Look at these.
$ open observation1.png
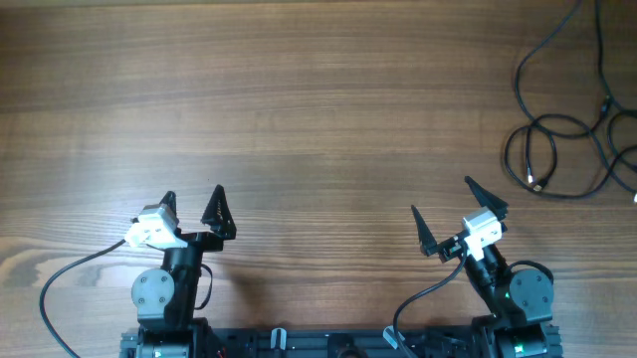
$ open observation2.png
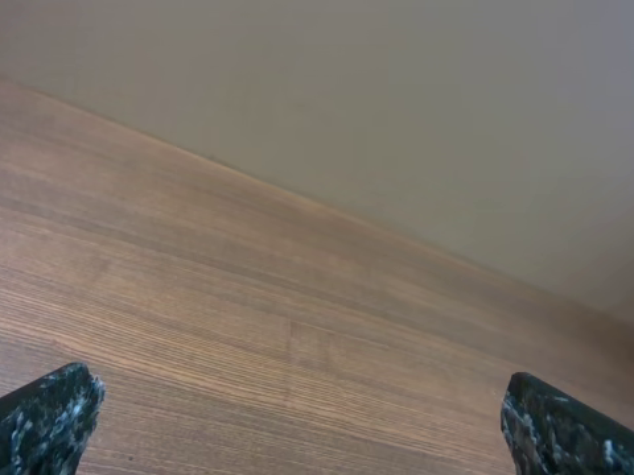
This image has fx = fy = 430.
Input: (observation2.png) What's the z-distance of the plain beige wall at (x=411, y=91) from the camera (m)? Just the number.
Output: 0.571
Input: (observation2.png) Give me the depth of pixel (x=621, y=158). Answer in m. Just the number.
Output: 0.633
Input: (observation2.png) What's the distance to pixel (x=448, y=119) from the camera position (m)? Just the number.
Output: 0.592
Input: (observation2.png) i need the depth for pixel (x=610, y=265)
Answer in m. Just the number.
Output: 0.730
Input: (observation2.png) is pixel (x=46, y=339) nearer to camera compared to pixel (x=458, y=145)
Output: Yes
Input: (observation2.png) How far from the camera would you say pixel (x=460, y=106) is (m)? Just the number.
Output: 0.583
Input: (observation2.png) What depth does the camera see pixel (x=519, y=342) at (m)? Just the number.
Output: 0.550
